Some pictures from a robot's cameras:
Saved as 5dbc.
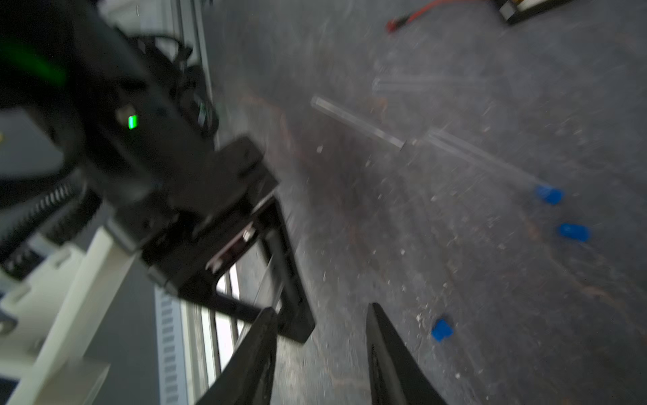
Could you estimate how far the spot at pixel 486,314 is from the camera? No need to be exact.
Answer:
About 10 inches
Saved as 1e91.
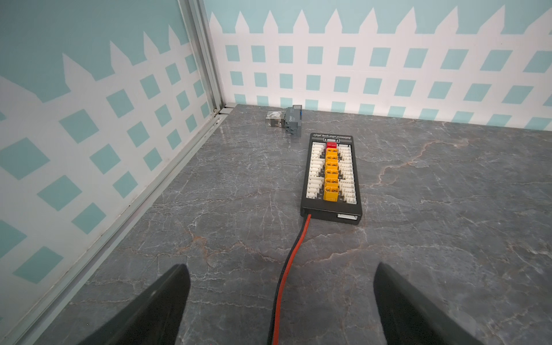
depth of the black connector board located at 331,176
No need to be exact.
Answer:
About 9 inches
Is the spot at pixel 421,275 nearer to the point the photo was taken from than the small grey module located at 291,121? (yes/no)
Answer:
Yes
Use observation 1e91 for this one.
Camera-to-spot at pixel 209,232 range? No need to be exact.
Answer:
About 9 inches
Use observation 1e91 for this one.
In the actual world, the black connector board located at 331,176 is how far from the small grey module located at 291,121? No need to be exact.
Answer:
About 5 inches
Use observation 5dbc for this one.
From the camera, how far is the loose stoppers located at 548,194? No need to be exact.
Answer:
About 11 inches
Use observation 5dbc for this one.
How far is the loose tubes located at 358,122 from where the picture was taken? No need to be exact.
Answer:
About 13 inches
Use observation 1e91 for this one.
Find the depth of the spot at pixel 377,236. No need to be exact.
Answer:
About 8 inches
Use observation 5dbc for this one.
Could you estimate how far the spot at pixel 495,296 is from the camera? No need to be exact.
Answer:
About 10 inches
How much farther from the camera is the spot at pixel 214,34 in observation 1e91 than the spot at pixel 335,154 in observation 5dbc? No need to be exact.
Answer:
3 inches
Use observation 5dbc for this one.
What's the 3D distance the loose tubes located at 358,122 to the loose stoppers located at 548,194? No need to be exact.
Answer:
About 10 inches
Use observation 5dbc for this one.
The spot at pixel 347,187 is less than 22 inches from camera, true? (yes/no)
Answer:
Yes
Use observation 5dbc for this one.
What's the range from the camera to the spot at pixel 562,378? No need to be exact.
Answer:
About 9 inches
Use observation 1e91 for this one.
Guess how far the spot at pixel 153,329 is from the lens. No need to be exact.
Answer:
About 3 inches
